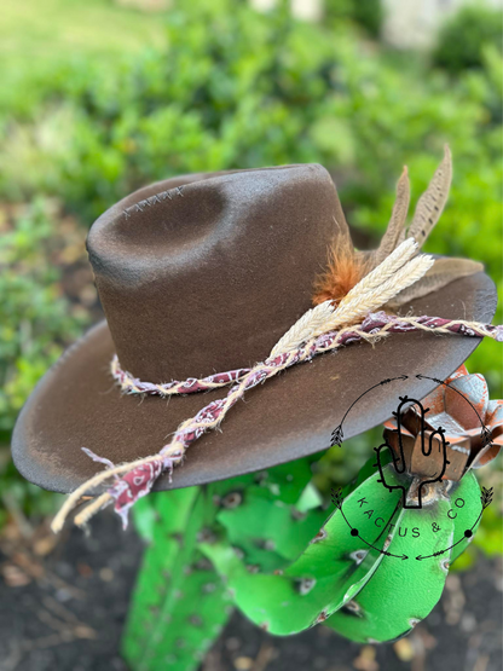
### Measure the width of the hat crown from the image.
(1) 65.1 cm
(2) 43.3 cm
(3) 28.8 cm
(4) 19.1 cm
(4) 19.1 cm

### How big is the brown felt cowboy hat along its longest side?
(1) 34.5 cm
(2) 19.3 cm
(1) 34.5 cm

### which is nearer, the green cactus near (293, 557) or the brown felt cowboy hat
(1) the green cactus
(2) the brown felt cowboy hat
(2) the brown felt cowboy hat

